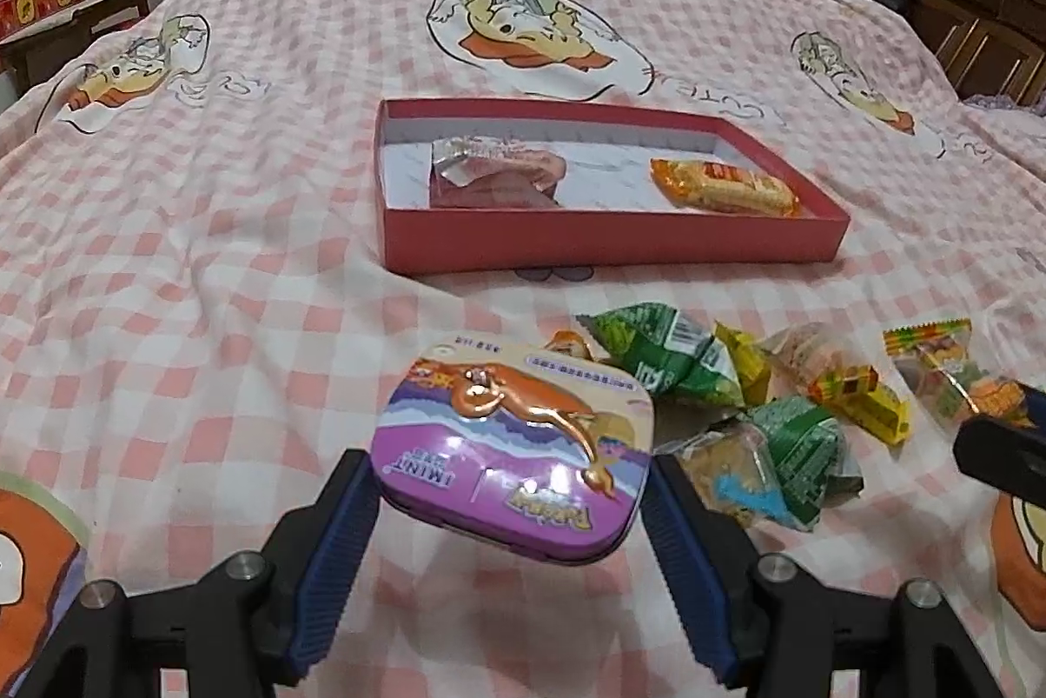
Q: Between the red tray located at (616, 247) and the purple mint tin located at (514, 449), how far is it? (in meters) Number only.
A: 0.172
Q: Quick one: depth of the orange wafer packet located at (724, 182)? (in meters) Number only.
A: 0.319
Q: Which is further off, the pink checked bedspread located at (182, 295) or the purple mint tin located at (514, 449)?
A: pink checked bedspread
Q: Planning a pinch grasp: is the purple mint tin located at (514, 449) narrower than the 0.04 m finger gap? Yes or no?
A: No.
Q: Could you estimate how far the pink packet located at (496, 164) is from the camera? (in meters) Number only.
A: 0.262
